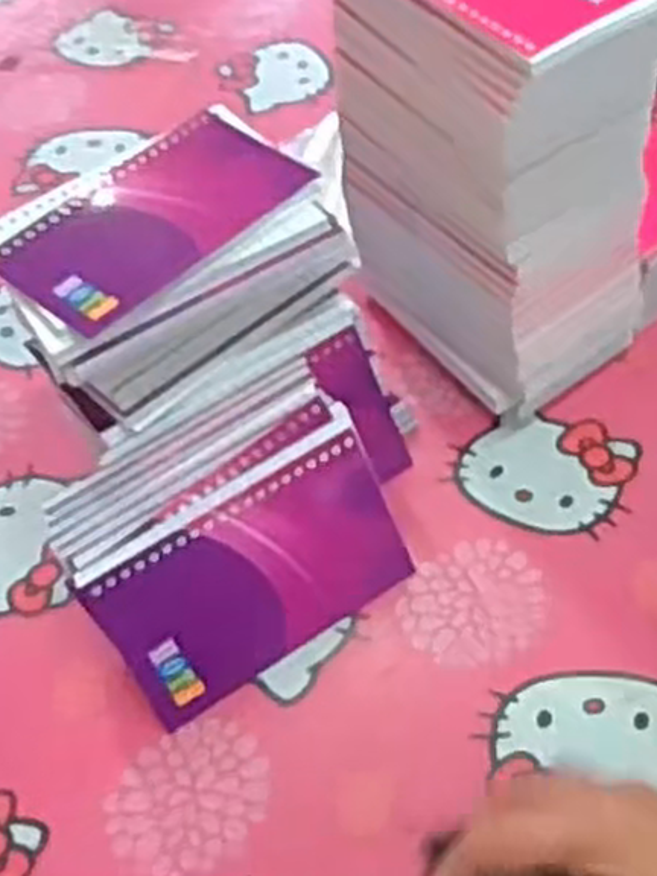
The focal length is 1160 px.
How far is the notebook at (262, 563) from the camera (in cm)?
50.0
